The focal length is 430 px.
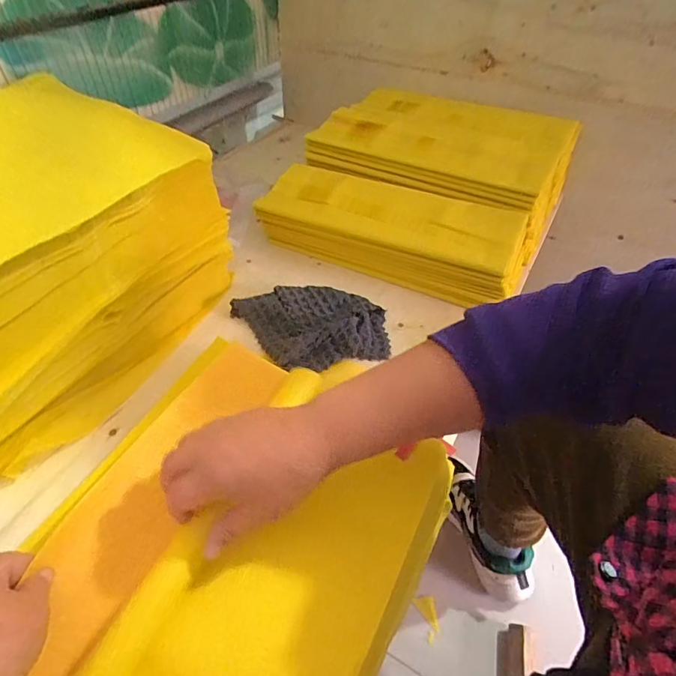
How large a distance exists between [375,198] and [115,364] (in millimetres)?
410

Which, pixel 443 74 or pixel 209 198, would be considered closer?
pixel 209 198

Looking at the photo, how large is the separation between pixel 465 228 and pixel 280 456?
0.408 meters

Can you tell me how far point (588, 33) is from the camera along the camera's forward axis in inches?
27.22

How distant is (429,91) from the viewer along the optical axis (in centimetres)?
87.3

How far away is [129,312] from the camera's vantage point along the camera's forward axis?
0.471 m

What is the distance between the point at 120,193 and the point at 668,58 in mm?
814

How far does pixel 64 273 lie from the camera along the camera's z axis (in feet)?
1.243

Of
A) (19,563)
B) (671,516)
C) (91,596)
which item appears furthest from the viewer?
(671,516)

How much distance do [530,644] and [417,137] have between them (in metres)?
0.792

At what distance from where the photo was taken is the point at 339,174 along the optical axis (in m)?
0.673

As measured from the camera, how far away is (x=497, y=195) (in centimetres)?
59.3

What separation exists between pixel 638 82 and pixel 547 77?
137mm

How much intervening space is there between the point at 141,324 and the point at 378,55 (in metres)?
0.716

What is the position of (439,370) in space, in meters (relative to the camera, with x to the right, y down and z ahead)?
(0.068, 0.022, 0.292)

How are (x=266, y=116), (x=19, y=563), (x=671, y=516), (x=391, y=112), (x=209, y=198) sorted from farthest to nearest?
(x=266, y=116) → (x=391, y=112) → (x=209, y=198) → (x=671, y=516) → (x=19, y=563)

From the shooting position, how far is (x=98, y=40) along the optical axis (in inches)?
24.20

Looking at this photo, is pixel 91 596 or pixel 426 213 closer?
pixel 91 596

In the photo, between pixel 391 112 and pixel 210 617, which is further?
pixel 391 112

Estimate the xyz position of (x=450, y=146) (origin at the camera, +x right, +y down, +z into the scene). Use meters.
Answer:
(0.175, -0.298, 0.676)

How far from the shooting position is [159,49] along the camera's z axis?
2.290ft

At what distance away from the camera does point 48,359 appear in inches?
15.60

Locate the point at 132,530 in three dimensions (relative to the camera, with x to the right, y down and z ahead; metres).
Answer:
(-0.161, 0.151, 0.340)
